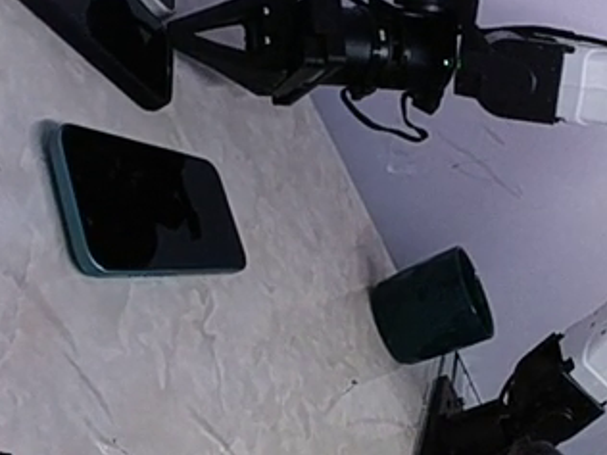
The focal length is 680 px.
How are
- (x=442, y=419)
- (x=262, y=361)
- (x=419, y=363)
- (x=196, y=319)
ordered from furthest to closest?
(x=419, y=363), (x=442, y=419), (x=262, y=361), (x=196, y=319)

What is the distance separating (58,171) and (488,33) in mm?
328

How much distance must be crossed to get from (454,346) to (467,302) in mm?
52

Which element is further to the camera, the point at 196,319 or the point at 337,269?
the point at 337,269

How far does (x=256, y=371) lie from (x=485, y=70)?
0.26 m

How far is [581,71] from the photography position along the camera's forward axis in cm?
44.0

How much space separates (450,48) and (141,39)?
22.0 cm

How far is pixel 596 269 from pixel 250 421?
526 mm

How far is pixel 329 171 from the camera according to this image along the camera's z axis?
64.7 cm

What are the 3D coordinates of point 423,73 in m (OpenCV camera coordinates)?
(0.087, -0.109, 0.474)

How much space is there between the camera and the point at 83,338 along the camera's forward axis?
26.1 cm

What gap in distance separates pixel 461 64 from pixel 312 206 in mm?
173

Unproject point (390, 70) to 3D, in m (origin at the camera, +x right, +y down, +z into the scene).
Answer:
(0.062, -0.109, 0.462)

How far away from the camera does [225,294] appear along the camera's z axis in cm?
37.9

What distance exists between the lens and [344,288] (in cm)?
55.7

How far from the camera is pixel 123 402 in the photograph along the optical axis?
0.878ft

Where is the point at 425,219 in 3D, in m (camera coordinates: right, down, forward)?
(0.139, -0.008, 0.770)

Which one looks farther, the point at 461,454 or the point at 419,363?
the point at 419,363

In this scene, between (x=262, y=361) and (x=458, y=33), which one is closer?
(x=262, y=361)

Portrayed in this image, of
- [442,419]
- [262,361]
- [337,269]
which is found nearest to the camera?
[262,361]

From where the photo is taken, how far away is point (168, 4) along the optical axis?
1.428 feet

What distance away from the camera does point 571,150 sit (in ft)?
2.31

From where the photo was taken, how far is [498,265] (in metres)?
0.76
